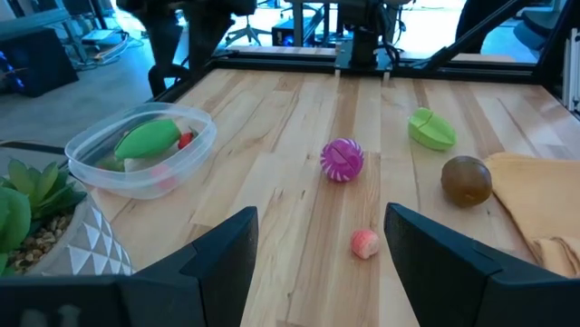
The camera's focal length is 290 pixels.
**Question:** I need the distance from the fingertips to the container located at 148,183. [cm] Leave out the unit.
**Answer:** 28.7

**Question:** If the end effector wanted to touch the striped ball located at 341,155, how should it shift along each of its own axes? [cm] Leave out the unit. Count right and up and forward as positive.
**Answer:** (4.8, -5.6, 24.9)

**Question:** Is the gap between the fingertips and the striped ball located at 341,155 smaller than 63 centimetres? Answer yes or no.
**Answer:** yes

